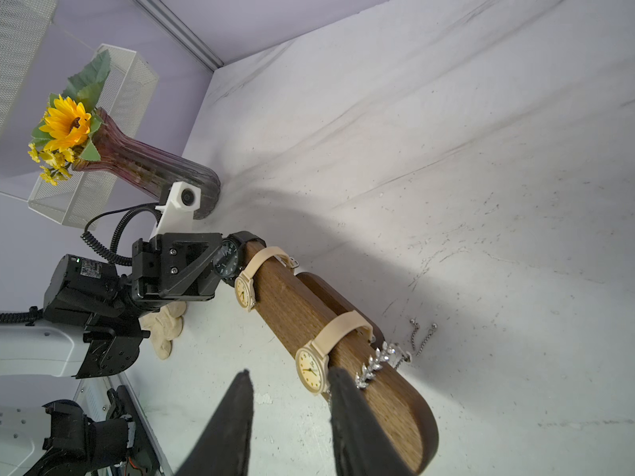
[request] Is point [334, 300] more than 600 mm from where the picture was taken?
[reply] No
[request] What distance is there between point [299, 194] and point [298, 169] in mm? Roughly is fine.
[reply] 41
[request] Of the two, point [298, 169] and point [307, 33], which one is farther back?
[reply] point [307, 33]
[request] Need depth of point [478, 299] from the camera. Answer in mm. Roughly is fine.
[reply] 241
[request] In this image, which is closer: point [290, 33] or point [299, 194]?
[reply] point [299, 194]
